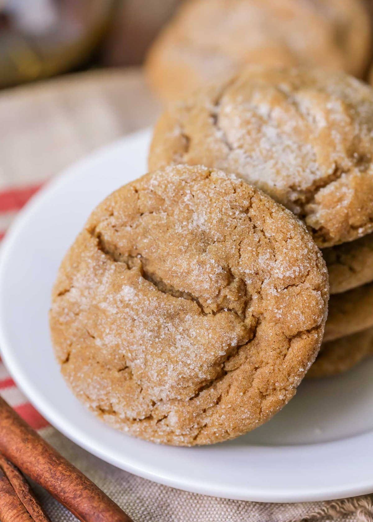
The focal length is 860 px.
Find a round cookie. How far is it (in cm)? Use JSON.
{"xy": [189, 307], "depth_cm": 21.9}
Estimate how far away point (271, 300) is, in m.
0.215
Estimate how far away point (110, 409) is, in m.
0.226
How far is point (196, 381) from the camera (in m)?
0.217
